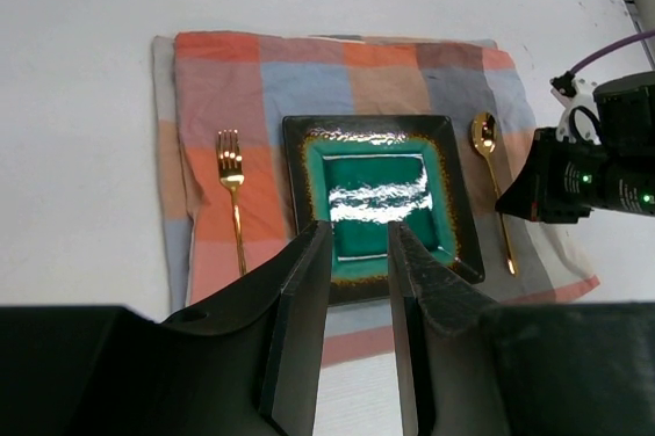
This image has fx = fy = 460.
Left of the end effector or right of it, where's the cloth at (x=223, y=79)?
left
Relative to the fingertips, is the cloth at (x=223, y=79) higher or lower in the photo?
higher
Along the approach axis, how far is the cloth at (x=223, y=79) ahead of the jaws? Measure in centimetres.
31.3 centimetres
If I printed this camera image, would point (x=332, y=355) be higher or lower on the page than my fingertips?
lower
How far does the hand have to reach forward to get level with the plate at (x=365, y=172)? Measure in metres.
0.250 metres
